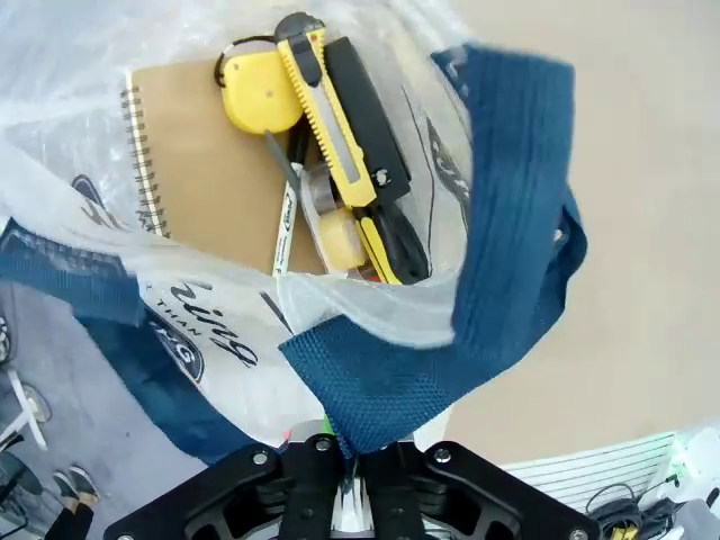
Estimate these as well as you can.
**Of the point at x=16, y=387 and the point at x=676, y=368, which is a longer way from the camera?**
The point at x=16, y=387 is further away.

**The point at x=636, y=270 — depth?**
Depth: 0.359m.

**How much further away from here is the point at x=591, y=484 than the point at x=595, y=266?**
0.314m.

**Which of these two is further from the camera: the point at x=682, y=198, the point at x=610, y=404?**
The point at x=610, y=404 is further.

